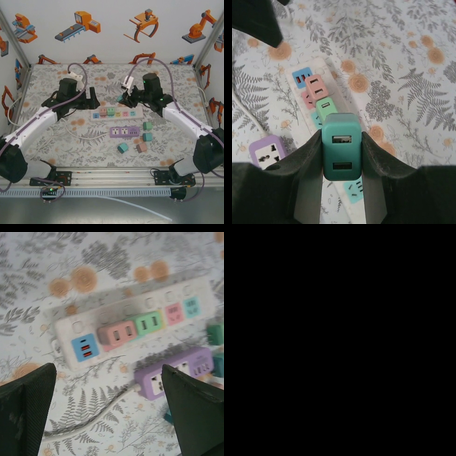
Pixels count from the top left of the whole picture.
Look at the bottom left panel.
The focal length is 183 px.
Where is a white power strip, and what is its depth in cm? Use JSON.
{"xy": [99, 318], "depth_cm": 27.0}
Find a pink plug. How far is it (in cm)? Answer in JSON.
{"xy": [117, 332], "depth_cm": 23.3}
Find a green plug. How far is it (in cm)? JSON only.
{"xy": [149, 323], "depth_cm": 24.9}
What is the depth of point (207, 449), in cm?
8.0
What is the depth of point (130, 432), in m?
0.336
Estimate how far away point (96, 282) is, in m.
0.297
